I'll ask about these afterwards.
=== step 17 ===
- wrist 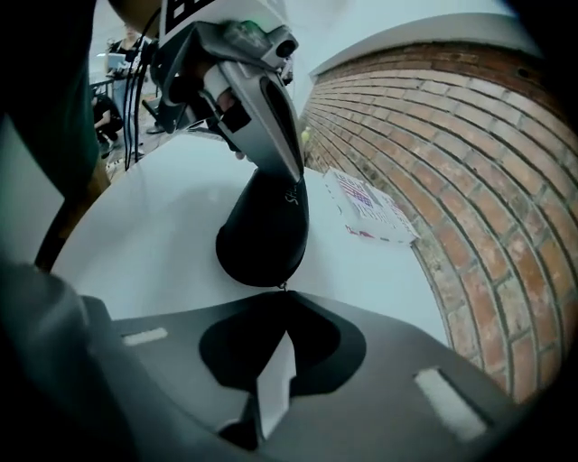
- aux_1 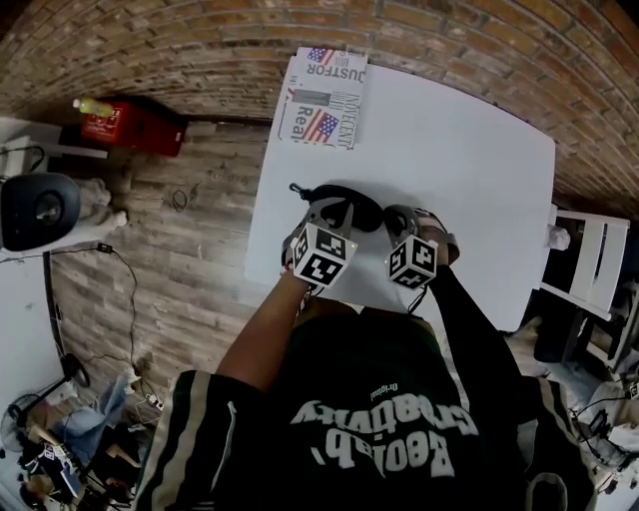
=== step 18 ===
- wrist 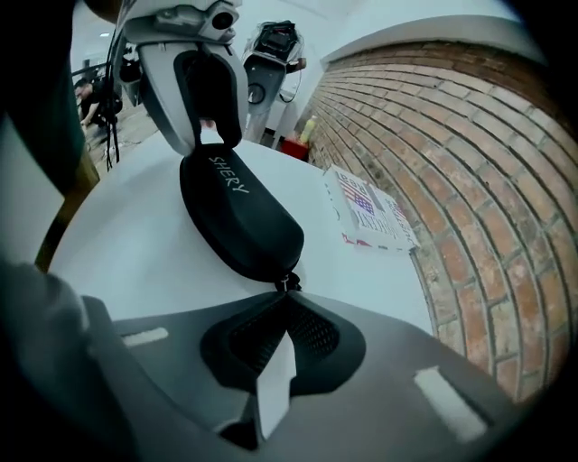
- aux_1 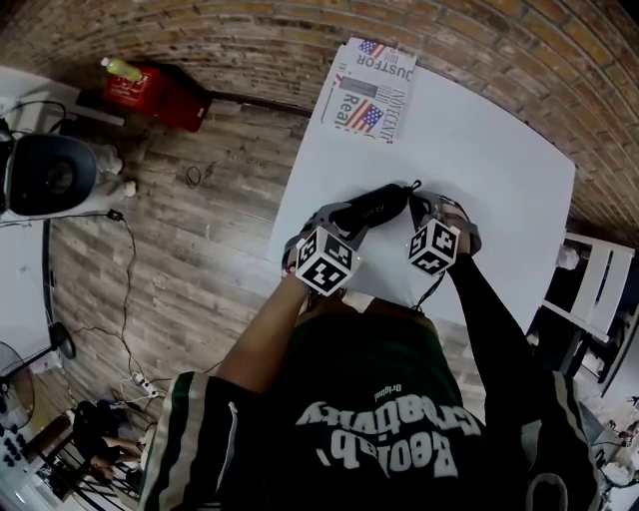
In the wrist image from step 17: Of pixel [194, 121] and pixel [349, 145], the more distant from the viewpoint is pixel [349, 145].
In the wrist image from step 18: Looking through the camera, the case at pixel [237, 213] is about 88 mm away.
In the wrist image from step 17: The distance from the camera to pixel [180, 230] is 111 mm.
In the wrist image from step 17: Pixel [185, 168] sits 165 mm from the camera.
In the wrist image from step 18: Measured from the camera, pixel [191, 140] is 74 mm away.
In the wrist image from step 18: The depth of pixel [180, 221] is 115 mm.
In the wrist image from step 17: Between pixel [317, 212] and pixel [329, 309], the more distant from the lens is pixel [317, 212].
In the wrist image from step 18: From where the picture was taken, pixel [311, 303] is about 87 mm away.
